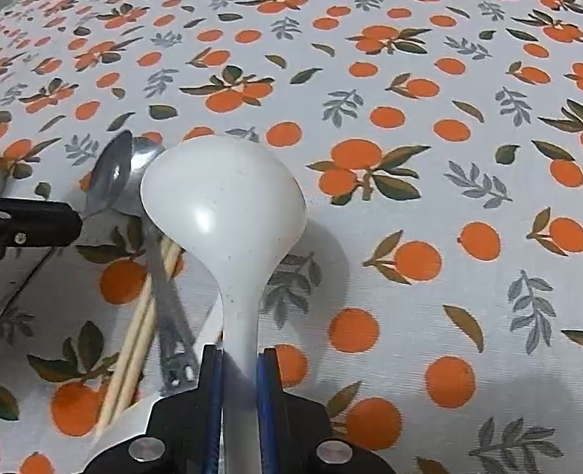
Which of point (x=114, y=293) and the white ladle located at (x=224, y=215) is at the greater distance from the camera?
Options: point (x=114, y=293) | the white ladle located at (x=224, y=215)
point (x=114, y=293)
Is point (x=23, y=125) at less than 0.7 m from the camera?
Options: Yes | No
Yes
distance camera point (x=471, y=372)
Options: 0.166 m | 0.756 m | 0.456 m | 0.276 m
0.166 m
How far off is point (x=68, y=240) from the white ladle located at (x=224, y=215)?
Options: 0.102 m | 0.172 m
0.102 m
